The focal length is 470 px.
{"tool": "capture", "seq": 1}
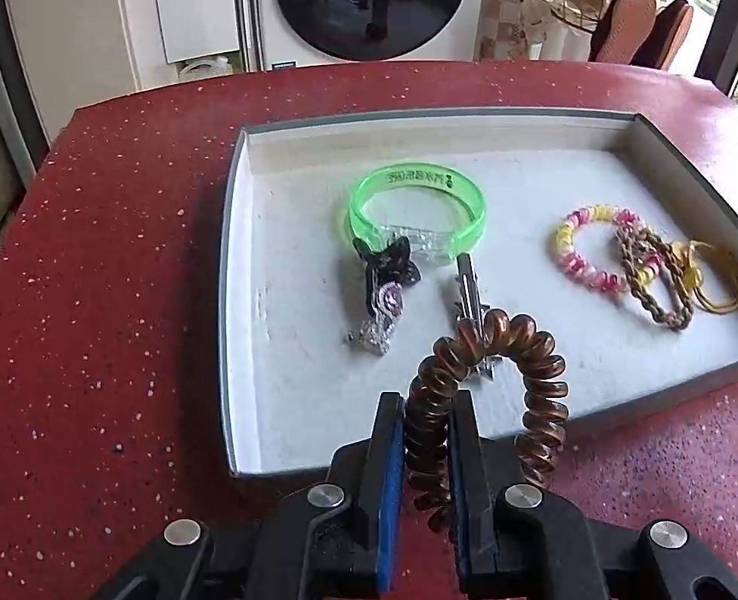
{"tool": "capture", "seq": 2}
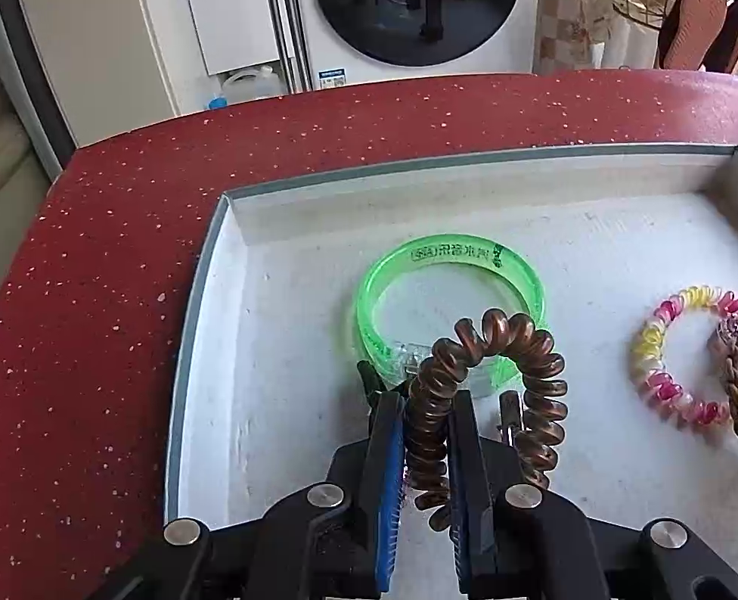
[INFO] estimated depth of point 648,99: 301 millimeters.
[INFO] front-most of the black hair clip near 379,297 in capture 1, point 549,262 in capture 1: The black hair clip near 379,297 in capture 1.
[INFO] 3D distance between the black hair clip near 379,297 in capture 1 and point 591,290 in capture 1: 113 millimeters.
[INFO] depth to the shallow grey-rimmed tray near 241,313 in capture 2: 208 millimeters.
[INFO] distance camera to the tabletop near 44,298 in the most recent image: 243 millimeters.
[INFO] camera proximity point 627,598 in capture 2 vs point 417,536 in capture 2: Point 627,598 in capture 2.
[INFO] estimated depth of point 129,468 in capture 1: 174 millimeters.
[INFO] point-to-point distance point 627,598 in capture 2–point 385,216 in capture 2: 194 millimeters.
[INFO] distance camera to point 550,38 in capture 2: 1089 millimeters.
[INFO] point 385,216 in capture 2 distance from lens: 226 millimeters.
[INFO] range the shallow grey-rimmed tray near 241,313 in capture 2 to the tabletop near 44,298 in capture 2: 152 millimeters.
